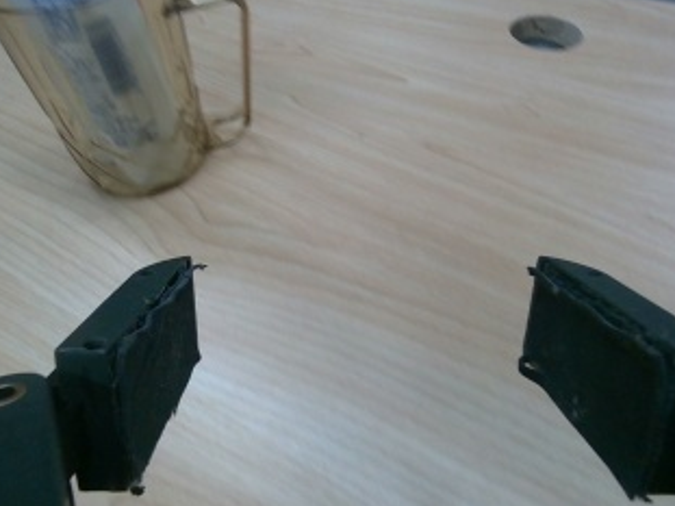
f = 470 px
Q1. Estimate the distance from the camera to the mug at pixel 120,92.
1. 20.0 centimeters
2. 9.9 centimeters
3. 4.9 centimeters
A1. 1

Q2. depth of the spot at 476,133 relative to the spot at 372,270, how much more
1. 5.8 centimeters
2. 3.3 centimeters
A2. 1

Q3. between the spot at 415,331 and the spot at 120,166 which is further from camera
1. the spot at 415,331
2. the spot at 120,166
A3. 2

Q4. Give me the direct distance from the mug at pixel 120,92 to the spot at 120,166.
1. 0.5 centimeters
2. 1.0 centimeters
3. 4.1 centimeters
4. 2.1 centimeters
A4. 3

